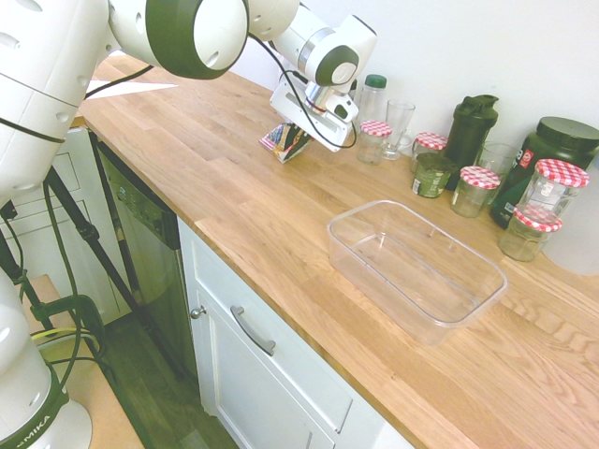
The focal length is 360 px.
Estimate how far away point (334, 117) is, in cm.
78.9
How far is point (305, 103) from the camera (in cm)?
81.3
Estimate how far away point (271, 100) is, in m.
0.839
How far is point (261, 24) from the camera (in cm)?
44.9
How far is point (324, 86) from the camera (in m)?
0.688
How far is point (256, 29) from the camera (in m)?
0.457
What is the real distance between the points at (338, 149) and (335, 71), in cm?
20.2
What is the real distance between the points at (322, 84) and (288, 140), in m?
0.217
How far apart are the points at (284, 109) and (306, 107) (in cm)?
5.3
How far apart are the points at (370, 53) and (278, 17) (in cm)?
33.3
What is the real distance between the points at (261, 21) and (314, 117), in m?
0.378
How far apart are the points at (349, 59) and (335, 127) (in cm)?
17.7
